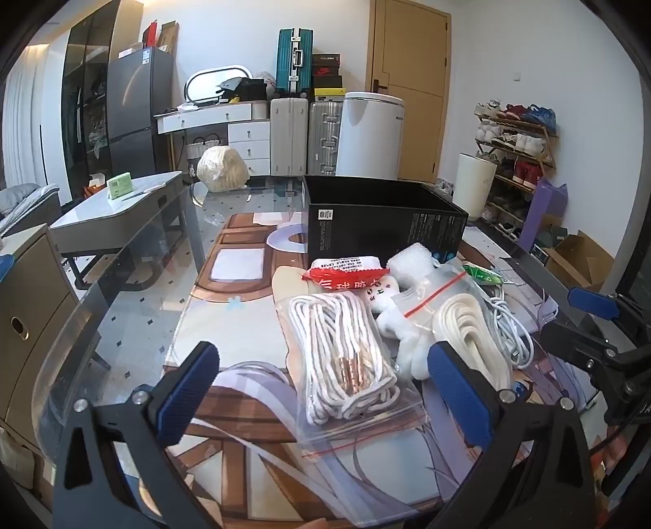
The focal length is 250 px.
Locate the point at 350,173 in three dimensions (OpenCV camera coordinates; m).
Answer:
(0.058, -0.210, 0.511)

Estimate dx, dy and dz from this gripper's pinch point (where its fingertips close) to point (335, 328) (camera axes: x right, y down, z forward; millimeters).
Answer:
(8, 5, 36)

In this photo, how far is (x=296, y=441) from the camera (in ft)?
0.390

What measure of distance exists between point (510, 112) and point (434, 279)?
6.102ft

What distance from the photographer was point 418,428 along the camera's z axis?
126 millimetres

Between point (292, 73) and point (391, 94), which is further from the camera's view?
point (391, 94)

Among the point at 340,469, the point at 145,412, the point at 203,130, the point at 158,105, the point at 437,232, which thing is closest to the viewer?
the point at 145,412

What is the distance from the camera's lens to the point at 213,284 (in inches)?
9.17

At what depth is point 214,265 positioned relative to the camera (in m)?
0.260

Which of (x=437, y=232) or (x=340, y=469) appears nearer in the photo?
(x=340, y=469)

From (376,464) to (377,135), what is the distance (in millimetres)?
520

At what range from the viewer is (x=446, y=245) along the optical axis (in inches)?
9.84

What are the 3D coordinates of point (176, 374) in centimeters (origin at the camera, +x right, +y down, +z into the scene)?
(-5.3, 3.8, 7.3)

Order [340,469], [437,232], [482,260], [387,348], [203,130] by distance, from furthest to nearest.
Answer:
[203,130] > [482,260] > [437,232] > [387,348] > [340,469]

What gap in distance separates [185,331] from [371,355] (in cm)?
14.7

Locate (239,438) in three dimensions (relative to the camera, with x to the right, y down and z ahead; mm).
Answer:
(-50, 98, 115)

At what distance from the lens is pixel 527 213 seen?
47.43 inches

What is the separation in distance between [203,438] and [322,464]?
7.1 centimetres

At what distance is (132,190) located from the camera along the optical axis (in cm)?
84.4

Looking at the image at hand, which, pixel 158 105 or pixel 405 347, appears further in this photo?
pixel 158 105

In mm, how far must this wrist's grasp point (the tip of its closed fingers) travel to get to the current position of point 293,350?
57

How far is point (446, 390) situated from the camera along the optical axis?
8.6 centimetres

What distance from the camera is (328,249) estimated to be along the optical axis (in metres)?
0.234

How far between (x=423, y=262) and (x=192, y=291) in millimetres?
214

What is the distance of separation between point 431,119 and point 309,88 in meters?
1.380

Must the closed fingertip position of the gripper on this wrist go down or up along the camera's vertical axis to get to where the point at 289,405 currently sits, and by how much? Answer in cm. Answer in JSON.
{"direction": "down", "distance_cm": 5.0}

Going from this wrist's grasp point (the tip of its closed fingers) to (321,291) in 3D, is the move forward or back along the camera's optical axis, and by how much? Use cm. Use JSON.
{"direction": "forward", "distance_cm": 10.1}
